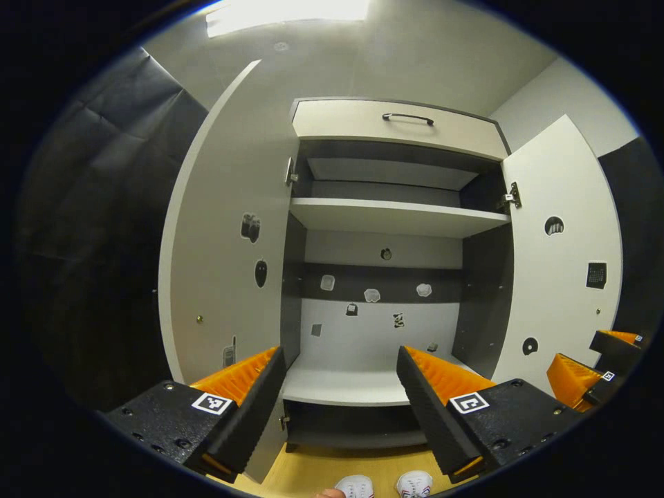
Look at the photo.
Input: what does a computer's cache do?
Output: it keeps recently or often used data close by so it can be fetched faster.
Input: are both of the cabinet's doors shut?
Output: no, they're open.
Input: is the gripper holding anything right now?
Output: no, the jaws are open with nothing between them.
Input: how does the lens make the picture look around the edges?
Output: it's a wide fisheye view with curved lines and dark corners.
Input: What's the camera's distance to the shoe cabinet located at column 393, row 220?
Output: 43.3 centimeters
